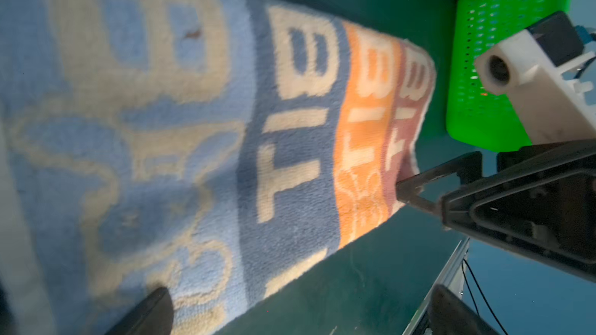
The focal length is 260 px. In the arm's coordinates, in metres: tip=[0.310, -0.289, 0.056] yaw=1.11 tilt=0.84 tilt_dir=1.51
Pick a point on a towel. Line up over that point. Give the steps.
Towel: pixel (176, 96)
Where the gripper would land: (247, 244)
Gap right in the image ≈ -0.027 m
Gap up in the image ≈ 0.063 m
Image right, in the arm's axes = (cos(yaw), sin(yaw)) = (cos(1.11), sin(1.11)) = (0.445, 0.896)
Image up, in the arm's axes = (-sin(yaw), cos(yaw)) = (-0.896, 0.445)
Move = gap right · image right + gap up · image up = -0.027 · (0.445, 0.896) + 0.063 · (-0.896, 0.445) = (-0.068, 0.004) m
Goal = tip + move = (0.310, -0.289) + (-0.068, 0.004) = (0.242, -0.285) m
Length of the move = √((-0.068)² + 0.004²) = 0.068 m
Lined up already (within 0.02 m)? 0.068 ≥ 0.02, so no
